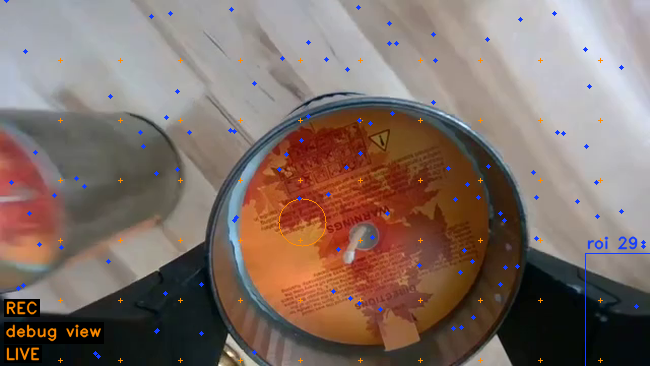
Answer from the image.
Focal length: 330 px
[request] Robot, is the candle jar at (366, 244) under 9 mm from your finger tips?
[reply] No
